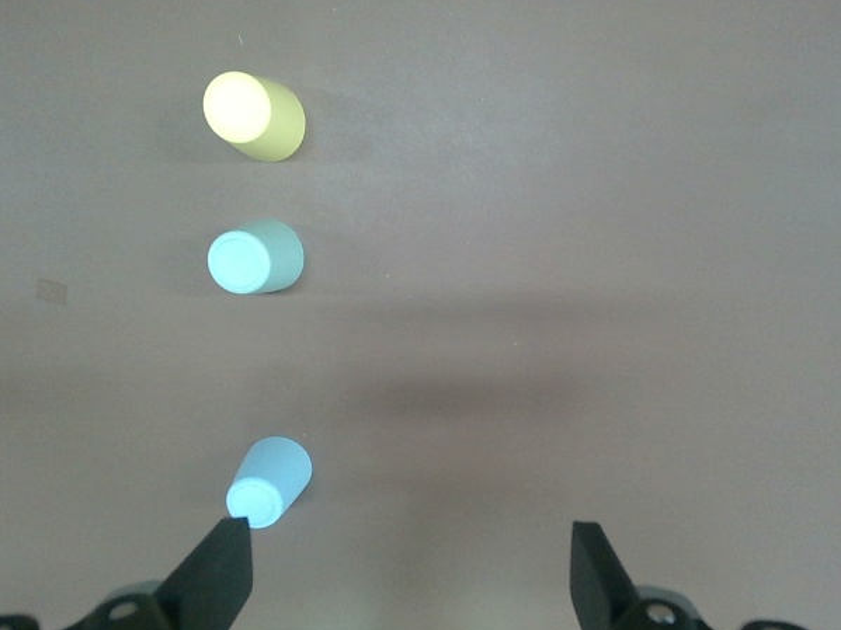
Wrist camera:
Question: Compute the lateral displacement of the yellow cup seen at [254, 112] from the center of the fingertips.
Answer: 6.0 in left

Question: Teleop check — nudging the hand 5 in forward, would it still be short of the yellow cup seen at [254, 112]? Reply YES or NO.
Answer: YES

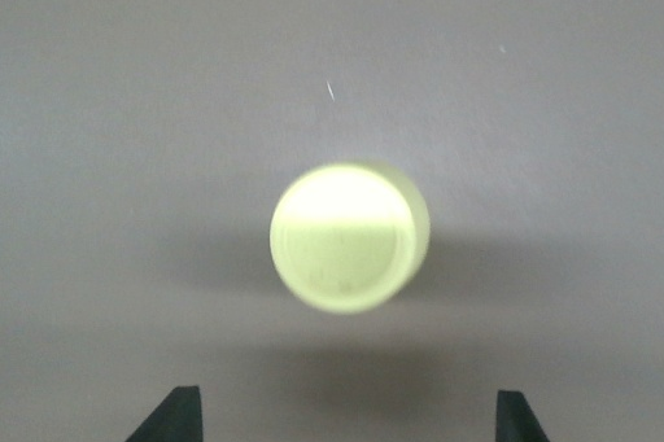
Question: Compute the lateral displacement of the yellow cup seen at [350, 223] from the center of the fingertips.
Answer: 0.1 in left

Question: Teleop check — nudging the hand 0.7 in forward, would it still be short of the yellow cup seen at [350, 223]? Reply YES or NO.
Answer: YES

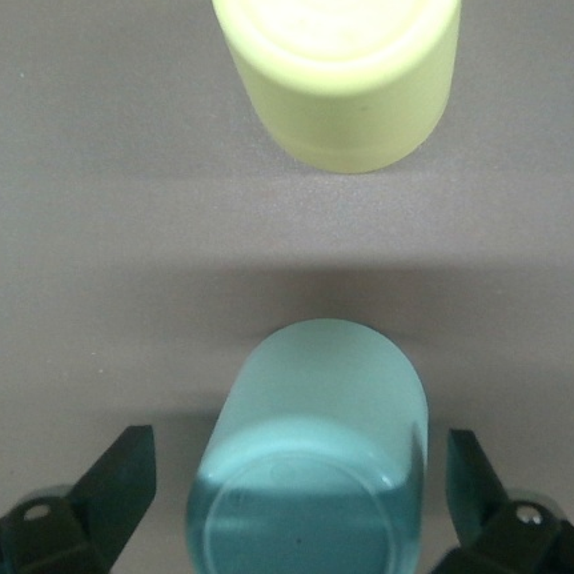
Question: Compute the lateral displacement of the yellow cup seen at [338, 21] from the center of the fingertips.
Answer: 0.4 in right

